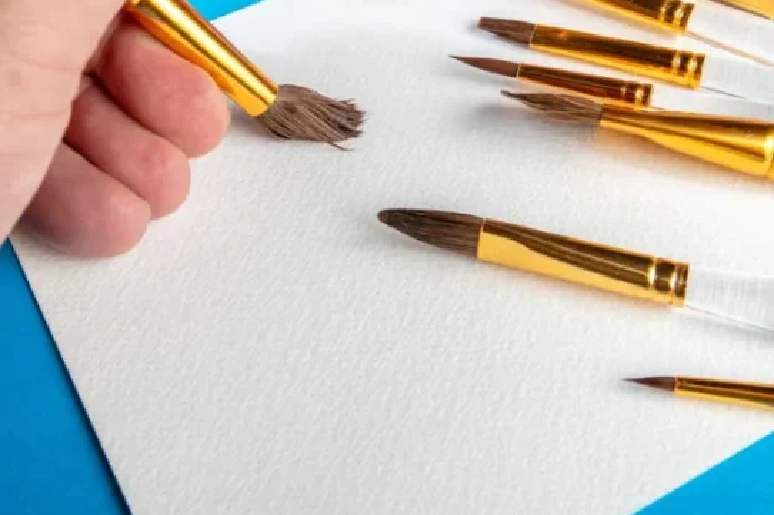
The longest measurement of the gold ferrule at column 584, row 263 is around 4.3 cm.
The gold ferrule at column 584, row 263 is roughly 0.9 cm across.
